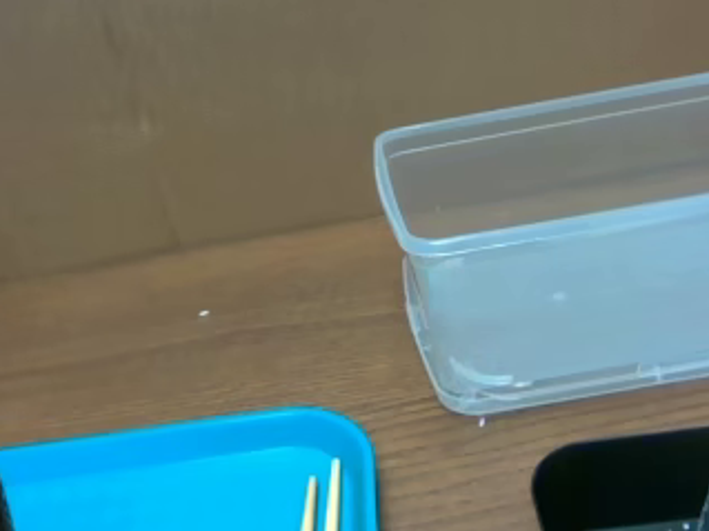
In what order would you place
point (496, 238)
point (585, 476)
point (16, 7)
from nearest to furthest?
point (585, 476), point (496, 238), point (16, 7)

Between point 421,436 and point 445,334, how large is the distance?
0.057m

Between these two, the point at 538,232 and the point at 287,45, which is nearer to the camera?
the point at 538,232

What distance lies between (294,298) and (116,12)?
26.1 centimetres

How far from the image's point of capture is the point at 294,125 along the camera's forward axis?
0.598 m

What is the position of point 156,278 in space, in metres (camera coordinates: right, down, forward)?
(-0.166, 0.011, 0.606)

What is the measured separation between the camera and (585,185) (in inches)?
20.46

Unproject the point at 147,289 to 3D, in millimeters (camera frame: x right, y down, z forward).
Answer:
(-168, 20, 587)

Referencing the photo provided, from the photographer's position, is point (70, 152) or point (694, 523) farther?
point (70, 152)

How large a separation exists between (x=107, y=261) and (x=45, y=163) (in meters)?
0.102

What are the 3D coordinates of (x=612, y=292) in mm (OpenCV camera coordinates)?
(129, 13, 361)

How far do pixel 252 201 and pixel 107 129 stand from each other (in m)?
0.133

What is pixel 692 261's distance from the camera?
14.01 inches

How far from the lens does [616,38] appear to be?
57.5 centimetres

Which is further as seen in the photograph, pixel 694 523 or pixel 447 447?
pixel 447 447

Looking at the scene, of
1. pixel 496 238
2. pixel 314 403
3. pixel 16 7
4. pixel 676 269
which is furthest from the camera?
pixel 16 7

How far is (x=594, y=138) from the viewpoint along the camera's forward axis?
50.1cm

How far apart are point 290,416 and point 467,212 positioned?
0.211 meters

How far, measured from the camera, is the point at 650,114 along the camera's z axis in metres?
0.494

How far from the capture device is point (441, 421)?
389 mm

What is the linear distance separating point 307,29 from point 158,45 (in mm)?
118

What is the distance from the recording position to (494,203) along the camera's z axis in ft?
1.698

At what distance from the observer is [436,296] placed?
354 mm
